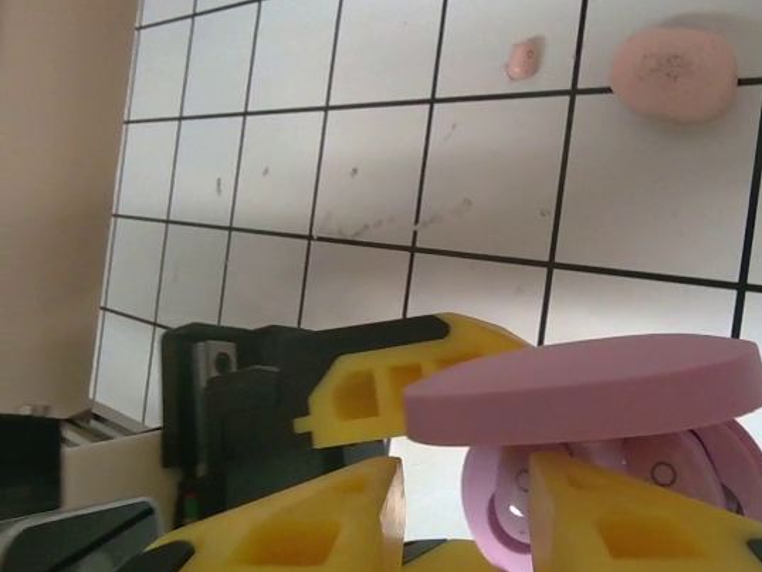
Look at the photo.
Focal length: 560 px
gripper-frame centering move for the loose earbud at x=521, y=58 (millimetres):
right by 37, then up by 40
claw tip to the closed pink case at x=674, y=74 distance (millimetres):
239
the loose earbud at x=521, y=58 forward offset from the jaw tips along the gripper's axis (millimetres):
284
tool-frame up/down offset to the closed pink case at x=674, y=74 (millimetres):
up by 40
